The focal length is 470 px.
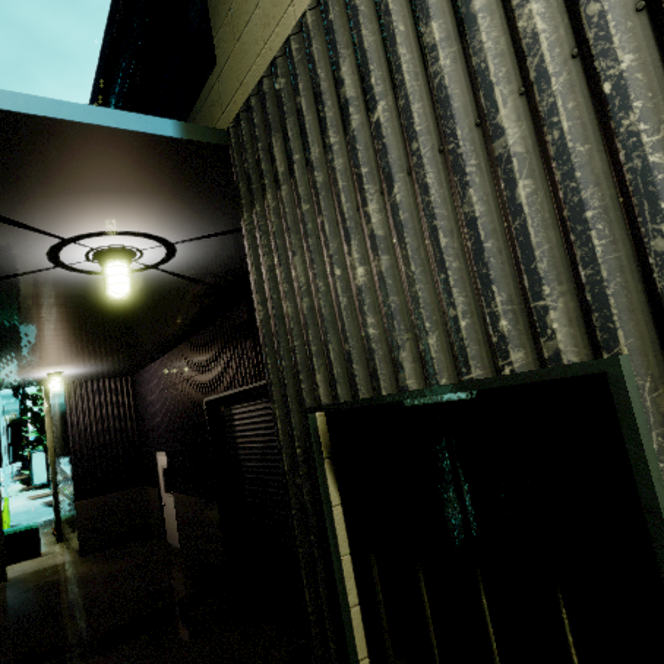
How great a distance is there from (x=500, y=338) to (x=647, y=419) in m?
0.46

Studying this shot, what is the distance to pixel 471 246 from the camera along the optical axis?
168 cm

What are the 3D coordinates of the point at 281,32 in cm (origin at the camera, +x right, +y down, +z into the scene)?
(-28, -164, 257)

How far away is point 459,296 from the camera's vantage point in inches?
68.2

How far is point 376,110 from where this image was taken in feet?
6.61

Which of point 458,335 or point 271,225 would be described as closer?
point 458,335

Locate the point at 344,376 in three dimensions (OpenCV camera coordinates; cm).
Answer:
(5, 22, 230)

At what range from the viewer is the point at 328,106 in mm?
2277

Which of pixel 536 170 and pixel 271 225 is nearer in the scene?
pixel 536 170

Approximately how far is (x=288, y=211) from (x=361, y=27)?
932 mm

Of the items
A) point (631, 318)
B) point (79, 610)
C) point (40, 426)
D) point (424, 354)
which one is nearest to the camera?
point (631, 318)

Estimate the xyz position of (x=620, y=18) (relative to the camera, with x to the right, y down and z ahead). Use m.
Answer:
(0.74, -0.81, 1.28)

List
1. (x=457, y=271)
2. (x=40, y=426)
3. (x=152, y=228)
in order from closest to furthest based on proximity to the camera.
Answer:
(x=457, y=271), (x=152, y=228), (x=40, y=426)

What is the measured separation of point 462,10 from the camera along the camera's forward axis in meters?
1.65

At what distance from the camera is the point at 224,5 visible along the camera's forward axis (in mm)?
3108

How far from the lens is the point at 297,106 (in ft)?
8.15

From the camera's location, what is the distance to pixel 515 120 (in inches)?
60.0

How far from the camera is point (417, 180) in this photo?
73.1 inches

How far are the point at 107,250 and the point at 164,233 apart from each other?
653 millimetres

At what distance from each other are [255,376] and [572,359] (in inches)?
251

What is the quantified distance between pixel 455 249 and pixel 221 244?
3.67 m

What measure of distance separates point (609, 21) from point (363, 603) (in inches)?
98.8
